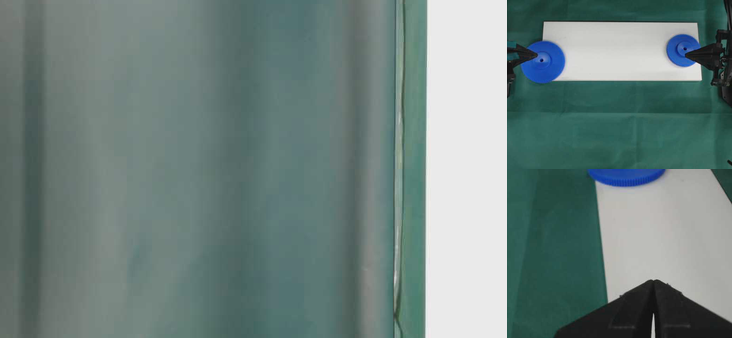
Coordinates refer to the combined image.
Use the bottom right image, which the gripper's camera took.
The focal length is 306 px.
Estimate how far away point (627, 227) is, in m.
0.46
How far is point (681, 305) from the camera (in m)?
0.11
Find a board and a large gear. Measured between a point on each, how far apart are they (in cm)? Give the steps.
Board: at (685, 234), depth ≈ 44.6 cm
Large gear: at (626, 173), depth ≈ 52.9 cm
Difference in the image plane ≈ 15.1 cm
Depth difference = 52.9 − 44.6 = 8.3 cm
Distance = √(difference in the image plane² + depth difference²) = √(15.1² + 8.3²) = 17.2 cm
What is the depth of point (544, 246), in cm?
43.5
